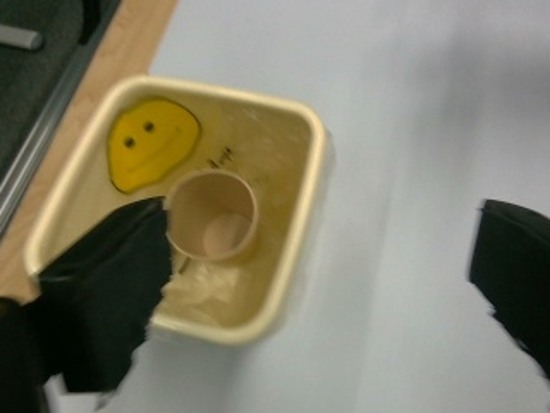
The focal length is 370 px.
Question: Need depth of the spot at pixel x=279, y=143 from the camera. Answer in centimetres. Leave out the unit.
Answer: 28.4

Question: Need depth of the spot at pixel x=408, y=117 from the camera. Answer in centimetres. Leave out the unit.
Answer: 40.3

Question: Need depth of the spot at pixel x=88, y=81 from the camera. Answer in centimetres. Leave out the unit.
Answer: 49.6

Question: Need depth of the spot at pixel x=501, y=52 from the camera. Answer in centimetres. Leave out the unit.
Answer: 42.0

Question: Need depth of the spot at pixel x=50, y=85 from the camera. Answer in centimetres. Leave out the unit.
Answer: 137.6

